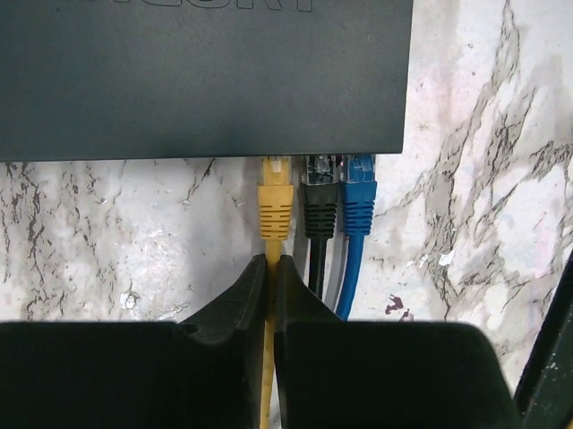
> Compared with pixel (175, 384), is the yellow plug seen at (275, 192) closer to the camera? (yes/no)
no
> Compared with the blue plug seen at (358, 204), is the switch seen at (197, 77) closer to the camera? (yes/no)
yes
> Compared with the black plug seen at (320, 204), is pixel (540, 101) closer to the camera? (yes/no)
no
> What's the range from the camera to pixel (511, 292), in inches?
Approximately 7.2 in.
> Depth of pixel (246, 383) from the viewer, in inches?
3.1 in.
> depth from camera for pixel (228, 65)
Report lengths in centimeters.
10.6 cm, roughly.
